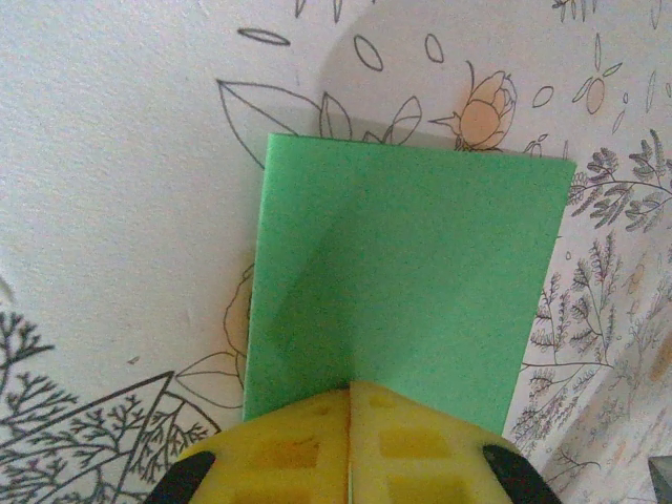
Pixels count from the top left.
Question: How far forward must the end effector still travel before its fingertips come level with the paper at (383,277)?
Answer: Around 0.6 centimeters forward.

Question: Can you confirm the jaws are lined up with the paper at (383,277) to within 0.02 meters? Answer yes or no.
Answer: No.

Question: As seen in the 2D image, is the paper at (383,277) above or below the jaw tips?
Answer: The paper at (383,277) appears above the jaw tips in the 2D image.

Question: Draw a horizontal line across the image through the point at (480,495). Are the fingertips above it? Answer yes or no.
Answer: Yes.

